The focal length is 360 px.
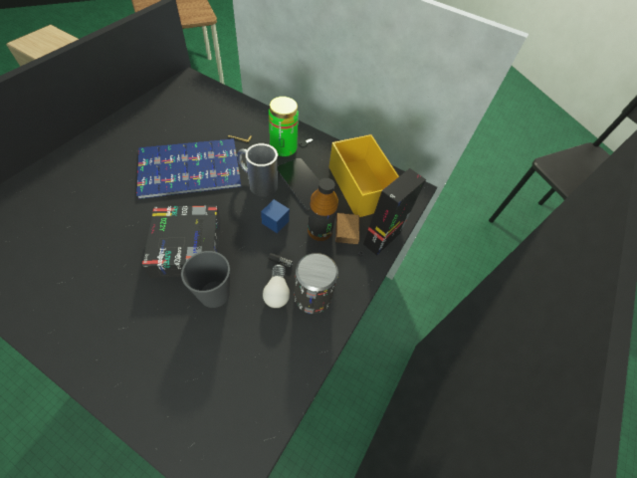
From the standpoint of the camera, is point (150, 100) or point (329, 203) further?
point (150, 100)

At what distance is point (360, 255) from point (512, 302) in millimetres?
319

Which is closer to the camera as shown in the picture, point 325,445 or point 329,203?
point 329,203

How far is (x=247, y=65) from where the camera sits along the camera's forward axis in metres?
1.30

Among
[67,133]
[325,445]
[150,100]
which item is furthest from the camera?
[325,445]

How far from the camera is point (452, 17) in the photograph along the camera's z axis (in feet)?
2.78

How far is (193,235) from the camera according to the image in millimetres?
705

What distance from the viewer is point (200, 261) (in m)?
0.65

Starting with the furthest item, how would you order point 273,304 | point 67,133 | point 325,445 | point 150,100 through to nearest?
point 325,445 → point 150,100 → point 67,133 → point 273,304

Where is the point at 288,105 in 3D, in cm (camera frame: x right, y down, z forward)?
(-7.0, -30.8, 82.2)

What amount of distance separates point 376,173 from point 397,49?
1.208 ft

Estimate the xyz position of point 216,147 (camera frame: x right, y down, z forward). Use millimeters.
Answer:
(-256, -228, 897)

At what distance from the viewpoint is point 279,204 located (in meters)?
0.77

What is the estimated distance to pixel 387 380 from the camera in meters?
1.52

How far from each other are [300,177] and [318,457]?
42.55 inches

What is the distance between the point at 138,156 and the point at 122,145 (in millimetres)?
71

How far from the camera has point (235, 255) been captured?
0.74m

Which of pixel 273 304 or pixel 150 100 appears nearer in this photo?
pixel 273 304

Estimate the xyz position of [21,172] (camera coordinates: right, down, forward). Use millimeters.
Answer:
(-679, -151, 818)

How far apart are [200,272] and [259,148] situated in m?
0.31

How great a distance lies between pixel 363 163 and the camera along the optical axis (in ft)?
3.01

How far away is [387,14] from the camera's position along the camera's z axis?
3.018 feet

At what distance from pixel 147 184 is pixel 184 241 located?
0.22 meters
